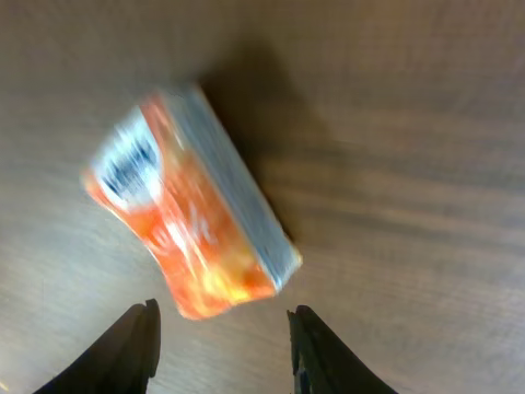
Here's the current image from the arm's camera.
what's the side-to-side gap from the fingers to the orange packet
I need it in cm.
Left: 1.6 centimeters.
The orange packet — how far ahead of the fingertips along the approach axis (cm)?
3.4 centimeters.
In the wrist cam, what up/down offset separates the end effector's pointing axis from the orange packet (cm)?
Up: 3.0 centimeters.
